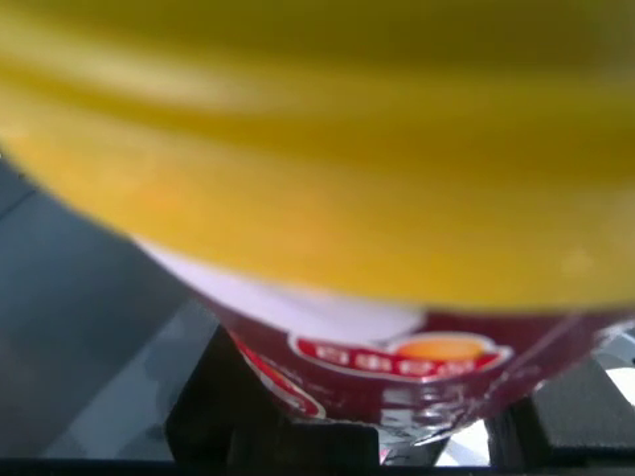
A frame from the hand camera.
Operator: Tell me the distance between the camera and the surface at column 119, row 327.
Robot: 28.7 centimetres.
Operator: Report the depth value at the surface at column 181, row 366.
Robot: That's 27.4 centimetres.
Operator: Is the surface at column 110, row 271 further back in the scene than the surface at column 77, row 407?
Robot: Yep.
